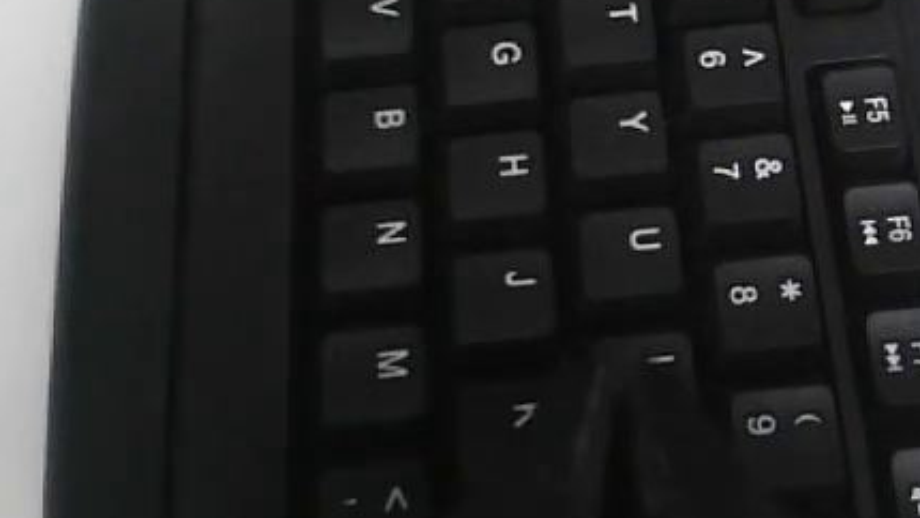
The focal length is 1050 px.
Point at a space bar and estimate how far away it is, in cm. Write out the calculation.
Pixel: (236, 242)
Opposite edges: (186, 202), (289, 204)
Span in pixels = sqrt((289 - 186)^2 + (204 - 202)^2) = 103 px
Physical span ≈ 1.6 cm
Distance = focal length * physical span / span in pixels = 1050 * 1.6 / 103 = 16.3 cm
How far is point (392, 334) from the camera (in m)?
0.150
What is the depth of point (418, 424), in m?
0.146
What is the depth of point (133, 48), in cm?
17.0
